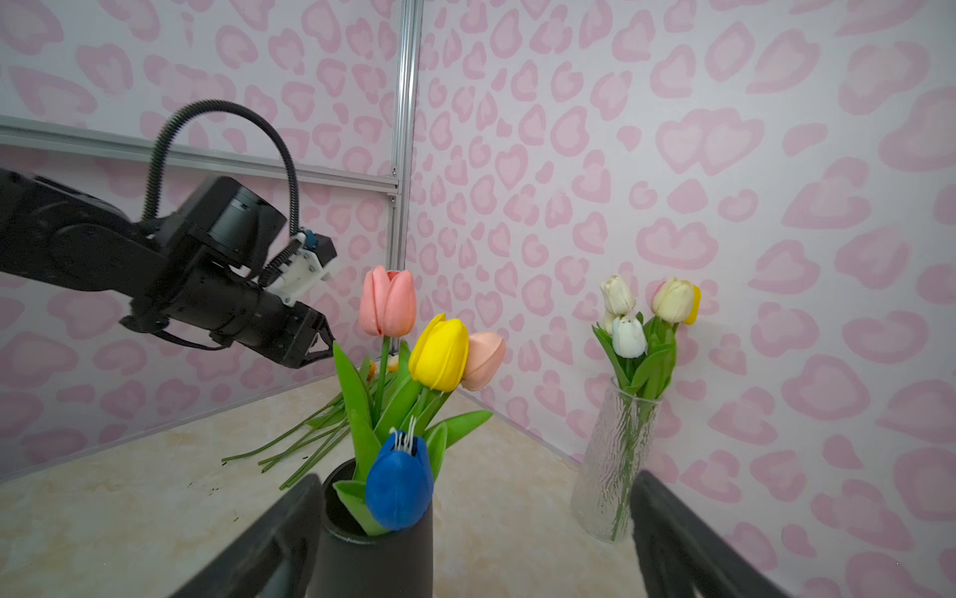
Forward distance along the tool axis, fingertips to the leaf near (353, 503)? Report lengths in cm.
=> 4.5 cm
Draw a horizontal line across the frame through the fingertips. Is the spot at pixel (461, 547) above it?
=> No
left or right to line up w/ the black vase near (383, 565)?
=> Left
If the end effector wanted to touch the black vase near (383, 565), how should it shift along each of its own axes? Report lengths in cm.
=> 5.0 cm to the left; 12.2 cm down; 4.4 cm forward
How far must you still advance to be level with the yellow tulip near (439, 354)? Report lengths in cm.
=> 10.7 cm
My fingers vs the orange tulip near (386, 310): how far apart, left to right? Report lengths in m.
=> 0.054 m to the left
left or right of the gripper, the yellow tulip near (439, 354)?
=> Left
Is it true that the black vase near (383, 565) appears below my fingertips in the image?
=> Yes
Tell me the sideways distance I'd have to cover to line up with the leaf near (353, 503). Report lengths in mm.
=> 59 mm to the left
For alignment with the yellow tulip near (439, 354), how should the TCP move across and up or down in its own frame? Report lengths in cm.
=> 1.9 cm to the left; 3.1 cm down
